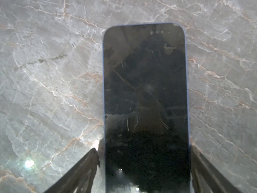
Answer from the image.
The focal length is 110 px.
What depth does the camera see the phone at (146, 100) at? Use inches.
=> Approximately 3.6 inches.
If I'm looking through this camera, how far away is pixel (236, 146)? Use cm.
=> It's 8.6 centimeters away.
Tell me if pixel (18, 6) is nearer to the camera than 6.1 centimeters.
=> no
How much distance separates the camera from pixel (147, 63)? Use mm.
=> Somewhere near 92 millimeters.
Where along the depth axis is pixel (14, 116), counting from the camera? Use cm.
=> About 12.0 centimeters from the camera.
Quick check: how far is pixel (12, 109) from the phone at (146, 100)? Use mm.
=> Looks like 128 millimeters.
